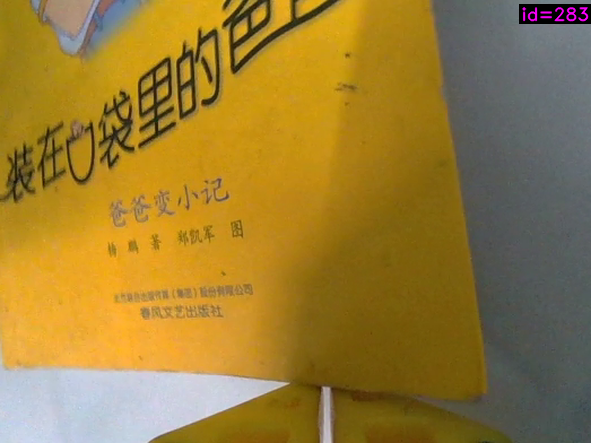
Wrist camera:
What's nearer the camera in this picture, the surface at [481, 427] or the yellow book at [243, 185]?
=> the surface at [481, 427]
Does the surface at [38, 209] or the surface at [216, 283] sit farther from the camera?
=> the surface at [38, 209]
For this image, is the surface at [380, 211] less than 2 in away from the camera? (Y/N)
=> N
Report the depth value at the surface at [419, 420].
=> 2.7 in
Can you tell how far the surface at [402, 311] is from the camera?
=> 2.9 in
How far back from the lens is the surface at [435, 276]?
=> 2.8 in
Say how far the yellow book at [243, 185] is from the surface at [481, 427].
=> 2.4 in
